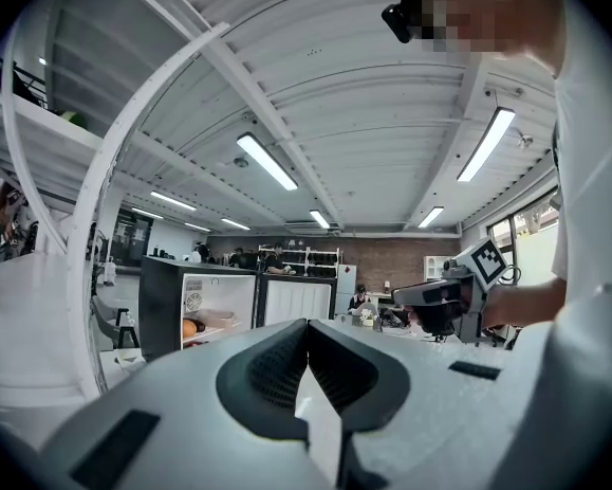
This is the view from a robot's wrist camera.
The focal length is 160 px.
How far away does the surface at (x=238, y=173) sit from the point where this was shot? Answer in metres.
2.747 metres
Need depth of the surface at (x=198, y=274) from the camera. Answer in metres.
0.455 metres
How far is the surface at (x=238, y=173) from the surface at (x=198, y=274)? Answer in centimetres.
288.0 centimetres
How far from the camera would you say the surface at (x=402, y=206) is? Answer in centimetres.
341.5 centimetres
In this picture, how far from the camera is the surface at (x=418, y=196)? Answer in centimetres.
280.4 centimetres
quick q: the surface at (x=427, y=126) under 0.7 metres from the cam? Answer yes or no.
No
